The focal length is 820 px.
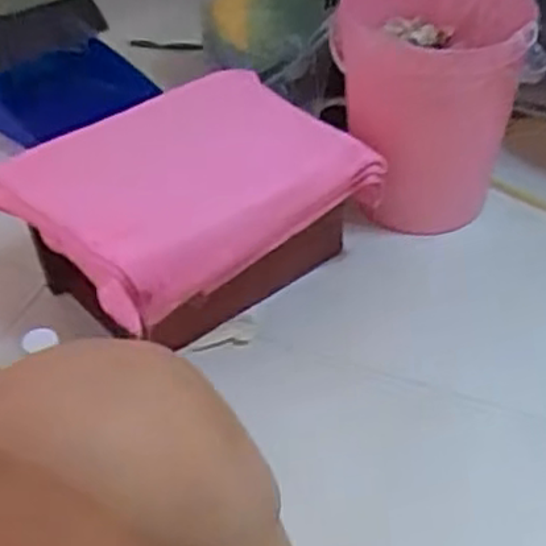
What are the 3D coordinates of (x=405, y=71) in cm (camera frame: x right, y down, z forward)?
(16.4, -24.5, 101.9)

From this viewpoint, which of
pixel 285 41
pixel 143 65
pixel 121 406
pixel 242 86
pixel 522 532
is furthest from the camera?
pixel 143 65

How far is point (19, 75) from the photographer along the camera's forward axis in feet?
4.227

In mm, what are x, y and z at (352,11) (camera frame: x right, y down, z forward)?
(111, -353, 1145)

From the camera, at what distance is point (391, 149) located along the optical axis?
111.5 cm

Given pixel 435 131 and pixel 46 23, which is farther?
pixel 46 23

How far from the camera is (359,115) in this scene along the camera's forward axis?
111.2 cm

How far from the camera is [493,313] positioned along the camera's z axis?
1.099m

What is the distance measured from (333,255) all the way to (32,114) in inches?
19.88

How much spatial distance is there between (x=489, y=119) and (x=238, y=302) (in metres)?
0.401

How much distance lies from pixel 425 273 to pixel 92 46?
0.667 m

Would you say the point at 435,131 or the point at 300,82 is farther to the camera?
the point at 300,82

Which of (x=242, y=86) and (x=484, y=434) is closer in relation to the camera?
(x=484, y=434)

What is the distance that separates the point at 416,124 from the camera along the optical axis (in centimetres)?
106.8

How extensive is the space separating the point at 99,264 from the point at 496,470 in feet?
1.731

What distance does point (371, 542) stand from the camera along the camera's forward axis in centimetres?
98.4

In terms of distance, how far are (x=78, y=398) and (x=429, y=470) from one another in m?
0.768

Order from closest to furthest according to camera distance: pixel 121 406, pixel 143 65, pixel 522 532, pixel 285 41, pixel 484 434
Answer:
pixel 121 406
pixel 522 532
pixel 484 434
pixel 285 41
pixel 143 65

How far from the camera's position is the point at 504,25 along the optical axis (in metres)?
1.130

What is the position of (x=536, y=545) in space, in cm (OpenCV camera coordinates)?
(29.5, 30.6, 87.6)

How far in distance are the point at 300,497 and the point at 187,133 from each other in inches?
19.21

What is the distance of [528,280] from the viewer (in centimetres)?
111.6

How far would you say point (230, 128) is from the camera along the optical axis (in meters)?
1.079
